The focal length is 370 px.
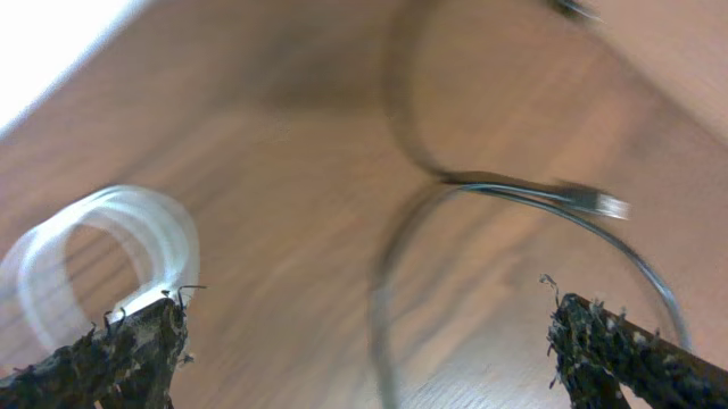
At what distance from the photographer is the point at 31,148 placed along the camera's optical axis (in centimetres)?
28.1

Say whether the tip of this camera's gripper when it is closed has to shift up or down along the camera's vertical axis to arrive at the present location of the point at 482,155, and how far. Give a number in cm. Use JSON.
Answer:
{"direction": "up", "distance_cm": 6.9}

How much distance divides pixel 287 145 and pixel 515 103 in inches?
6.64

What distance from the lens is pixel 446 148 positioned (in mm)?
265

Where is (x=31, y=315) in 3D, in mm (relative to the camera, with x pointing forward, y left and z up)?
(267, 241, -82)

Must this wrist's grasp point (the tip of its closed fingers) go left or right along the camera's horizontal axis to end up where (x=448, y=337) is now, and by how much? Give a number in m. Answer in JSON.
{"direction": "right", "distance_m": 0.060}

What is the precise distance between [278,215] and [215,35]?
14.9 centimetres

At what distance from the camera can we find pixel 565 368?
8.5cm

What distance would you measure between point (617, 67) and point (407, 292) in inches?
8.72

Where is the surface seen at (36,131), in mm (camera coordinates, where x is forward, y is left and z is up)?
(282, 249, 55)

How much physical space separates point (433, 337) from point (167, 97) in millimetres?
264

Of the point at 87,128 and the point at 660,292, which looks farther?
the point at 87,128

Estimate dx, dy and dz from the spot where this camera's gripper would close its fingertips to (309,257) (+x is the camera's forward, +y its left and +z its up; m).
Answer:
(0.167, 0.036, -0.004)

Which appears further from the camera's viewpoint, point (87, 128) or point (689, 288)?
point (87, 128)

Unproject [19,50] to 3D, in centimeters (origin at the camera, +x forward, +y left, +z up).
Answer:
(25.1, 23.3, 10.4)

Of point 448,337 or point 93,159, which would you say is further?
point 93,159

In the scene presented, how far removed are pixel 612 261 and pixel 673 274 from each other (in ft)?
0.134

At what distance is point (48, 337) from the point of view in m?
0.265

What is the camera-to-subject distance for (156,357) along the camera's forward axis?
0.284ft

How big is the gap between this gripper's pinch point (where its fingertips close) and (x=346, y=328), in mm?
170

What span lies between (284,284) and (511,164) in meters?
0.182

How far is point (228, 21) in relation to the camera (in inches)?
11.18

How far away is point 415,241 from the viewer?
25.9 centimetres

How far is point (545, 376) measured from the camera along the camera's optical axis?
0.245m

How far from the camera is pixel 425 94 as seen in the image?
0.885 ft
